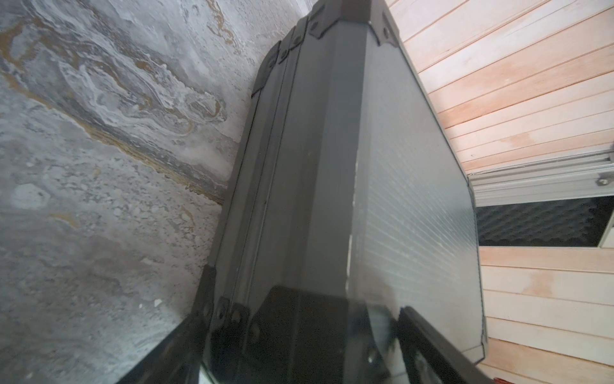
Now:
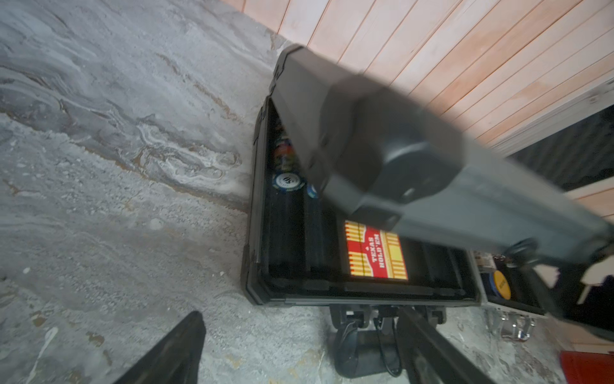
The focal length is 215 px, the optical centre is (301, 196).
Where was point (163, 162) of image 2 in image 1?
[73, 70]
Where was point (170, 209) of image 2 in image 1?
[71, 171]
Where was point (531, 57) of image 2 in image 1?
[538, 109]
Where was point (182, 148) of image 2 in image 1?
[121, 55]
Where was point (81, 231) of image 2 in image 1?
out of view
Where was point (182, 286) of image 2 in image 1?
[71, 328]
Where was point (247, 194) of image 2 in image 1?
[225, 172]
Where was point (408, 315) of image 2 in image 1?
on the gripper
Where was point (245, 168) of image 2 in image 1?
[231, 129]
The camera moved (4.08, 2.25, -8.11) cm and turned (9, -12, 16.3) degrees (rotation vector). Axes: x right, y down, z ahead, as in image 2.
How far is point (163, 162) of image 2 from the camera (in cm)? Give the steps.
In image 1: (73, 70)
Lens distortion: small, but non-square pixels can throw off triangulation
Depth by eye ≈ 21.4 cm
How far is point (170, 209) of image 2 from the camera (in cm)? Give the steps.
In image 1: (71, 171)
Lens distortion: small
With the camera's turn undone = (71, 171) rotated by (-9, 12, -16.3) degrees = (154, 256)
Shift in y = 256 - 209 = 47 px
Pixels from centre = 256 - 196 = 60 px
Depth = (focal length × move down - pixels from centre × move ahead) / shift = (215 × 2.25 - 60 × (-8.11)) / 47 = (483.75 - (-486.6)) / 47 = 970.35 / 47 = 20.6 cm
